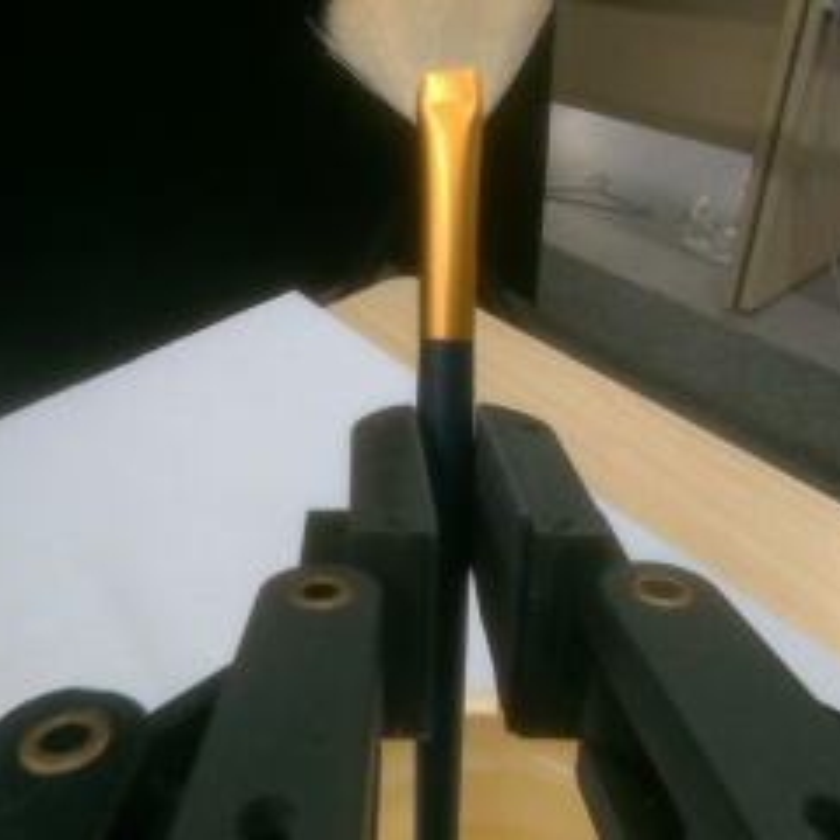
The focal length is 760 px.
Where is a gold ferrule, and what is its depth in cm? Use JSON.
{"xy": [449, 106], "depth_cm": 8.4}
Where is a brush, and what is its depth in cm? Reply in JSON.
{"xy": [428, 50], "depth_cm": 8.7}
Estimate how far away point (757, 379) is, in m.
1.62
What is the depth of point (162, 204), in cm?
69.8
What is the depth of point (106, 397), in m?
0.45
